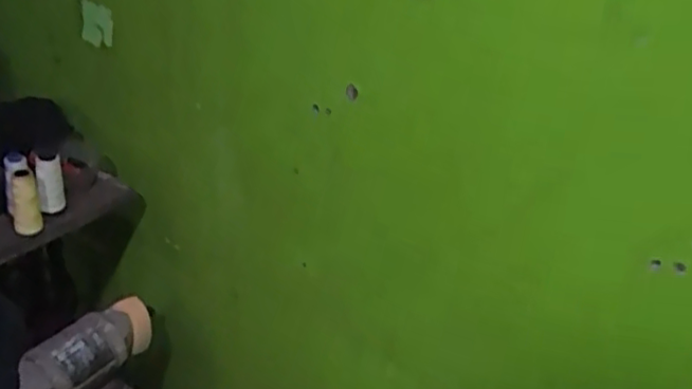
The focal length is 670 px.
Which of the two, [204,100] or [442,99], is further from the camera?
[204,100]

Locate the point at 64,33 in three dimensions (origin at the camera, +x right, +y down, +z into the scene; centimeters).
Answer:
(-52.0, -29.8, 123.6)

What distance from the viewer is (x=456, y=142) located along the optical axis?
85.8cm

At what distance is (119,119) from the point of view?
4.152 feet

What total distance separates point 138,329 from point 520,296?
74.7cm

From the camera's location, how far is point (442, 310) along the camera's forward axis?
1.057m

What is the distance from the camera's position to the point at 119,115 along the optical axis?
1261 mm

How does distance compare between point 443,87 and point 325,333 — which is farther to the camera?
point 325,333

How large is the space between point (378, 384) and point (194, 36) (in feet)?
2.187

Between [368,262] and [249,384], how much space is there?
0.426 metres

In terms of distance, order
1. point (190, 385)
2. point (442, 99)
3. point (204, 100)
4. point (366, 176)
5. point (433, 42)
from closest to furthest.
point (433, 42)
point (442, 99)
point (366, 176)
point (204, 100)
point (190, 385)

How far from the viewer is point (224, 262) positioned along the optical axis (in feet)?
4.122

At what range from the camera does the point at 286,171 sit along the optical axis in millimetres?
1091

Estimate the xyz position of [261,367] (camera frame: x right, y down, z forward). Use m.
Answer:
(-0.163, 0.334, 1.295)

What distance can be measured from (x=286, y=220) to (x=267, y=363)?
0.315 metres

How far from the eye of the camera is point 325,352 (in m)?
1.208

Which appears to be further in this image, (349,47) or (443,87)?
(349,47)

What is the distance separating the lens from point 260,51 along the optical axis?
1.011 metres

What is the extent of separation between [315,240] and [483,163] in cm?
38.0

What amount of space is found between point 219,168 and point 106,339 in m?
0.392

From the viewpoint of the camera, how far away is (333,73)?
0.915 metres

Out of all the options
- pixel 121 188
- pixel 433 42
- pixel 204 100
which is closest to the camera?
pixel 433 42

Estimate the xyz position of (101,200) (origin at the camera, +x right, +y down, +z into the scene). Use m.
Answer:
(-0.448, 0.011, 1.226)
